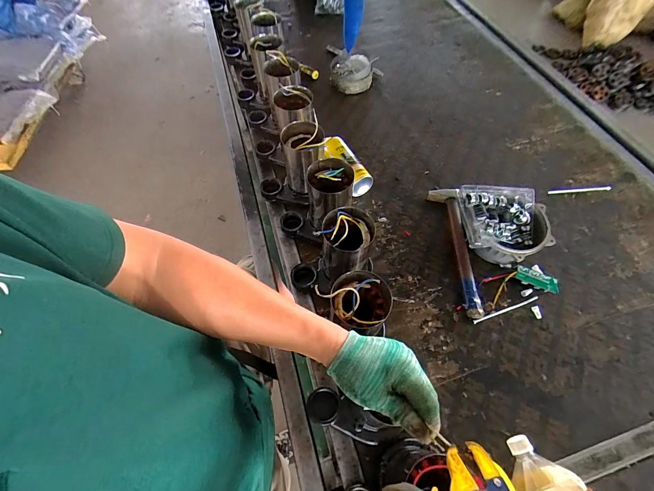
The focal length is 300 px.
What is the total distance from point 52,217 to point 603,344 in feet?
2.771

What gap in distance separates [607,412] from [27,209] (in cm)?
82.1

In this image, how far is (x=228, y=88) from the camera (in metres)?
0.955

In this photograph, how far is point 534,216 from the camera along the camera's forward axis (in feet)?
2.119

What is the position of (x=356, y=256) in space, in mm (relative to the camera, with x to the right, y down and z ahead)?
(49, 19, 510)

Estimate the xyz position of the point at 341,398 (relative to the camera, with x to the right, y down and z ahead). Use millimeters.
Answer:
(24, 257, 504)

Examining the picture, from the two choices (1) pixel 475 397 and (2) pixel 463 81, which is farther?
(2) pixel 463 81

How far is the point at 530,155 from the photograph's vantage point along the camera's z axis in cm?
83.9

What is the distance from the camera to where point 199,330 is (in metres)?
0.342

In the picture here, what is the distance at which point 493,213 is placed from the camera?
62.7 cm

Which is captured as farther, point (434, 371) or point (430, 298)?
point (430, 298)

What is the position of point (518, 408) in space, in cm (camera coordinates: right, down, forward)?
(32.9, 28.0, 51.5)

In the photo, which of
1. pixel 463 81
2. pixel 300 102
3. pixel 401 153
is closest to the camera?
pixel 300 102

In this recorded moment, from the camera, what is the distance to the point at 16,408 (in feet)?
0.521

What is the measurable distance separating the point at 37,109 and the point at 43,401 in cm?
233.3

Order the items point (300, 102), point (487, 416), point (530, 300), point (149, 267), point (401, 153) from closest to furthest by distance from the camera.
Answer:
point (149, 267)
point (487, 416)
point (530, 300)
point (300, 102)
point (401, 153)

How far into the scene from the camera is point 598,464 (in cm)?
47.3

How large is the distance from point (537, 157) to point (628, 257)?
1.081 ft

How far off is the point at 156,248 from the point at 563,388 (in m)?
0.683

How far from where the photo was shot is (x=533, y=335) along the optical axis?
584 millimetres

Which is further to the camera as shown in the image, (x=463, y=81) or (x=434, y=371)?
(x=463, y=81)

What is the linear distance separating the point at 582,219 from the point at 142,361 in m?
0.912

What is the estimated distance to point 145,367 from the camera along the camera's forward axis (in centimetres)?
24.6
